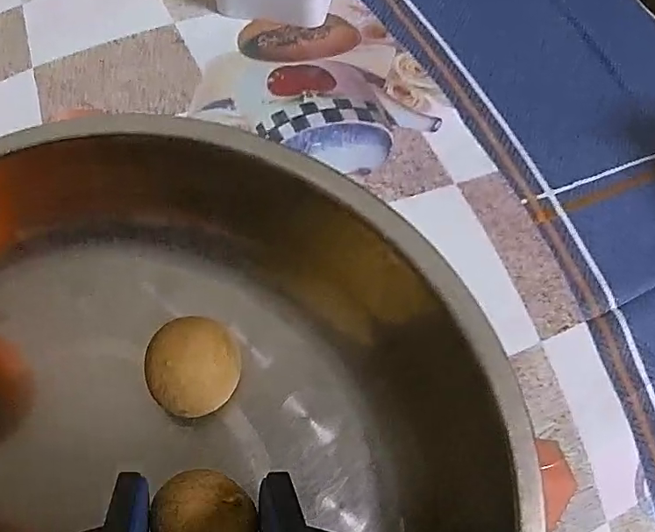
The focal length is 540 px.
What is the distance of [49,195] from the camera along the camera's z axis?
15.0 centimetres

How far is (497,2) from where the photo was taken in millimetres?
250

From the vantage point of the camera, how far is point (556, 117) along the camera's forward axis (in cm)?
21.3

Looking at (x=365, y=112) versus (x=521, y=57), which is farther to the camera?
(x=521, y=57)

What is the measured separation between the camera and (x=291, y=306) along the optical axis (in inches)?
6.07

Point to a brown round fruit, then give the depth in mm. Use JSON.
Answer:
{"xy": [205, 521], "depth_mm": 106}

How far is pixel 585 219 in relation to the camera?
19.0 centimetres

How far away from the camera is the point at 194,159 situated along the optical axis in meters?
0.149

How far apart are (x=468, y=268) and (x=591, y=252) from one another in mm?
54

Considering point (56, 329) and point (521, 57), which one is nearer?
point (56, 329)

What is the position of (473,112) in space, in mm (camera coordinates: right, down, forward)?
(61, -62, 207)

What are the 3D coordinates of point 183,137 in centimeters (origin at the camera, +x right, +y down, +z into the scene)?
(-3.9, -3.7, 14.6)

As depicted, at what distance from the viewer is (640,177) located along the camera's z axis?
0.675ft

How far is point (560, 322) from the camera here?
6.60 inches

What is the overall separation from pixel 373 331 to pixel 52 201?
0.105 m

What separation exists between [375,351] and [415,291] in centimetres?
2.2

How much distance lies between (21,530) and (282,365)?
90mm

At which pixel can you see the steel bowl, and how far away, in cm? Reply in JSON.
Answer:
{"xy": [464, 310], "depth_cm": 13.0}

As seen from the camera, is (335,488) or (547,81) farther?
(547,81)
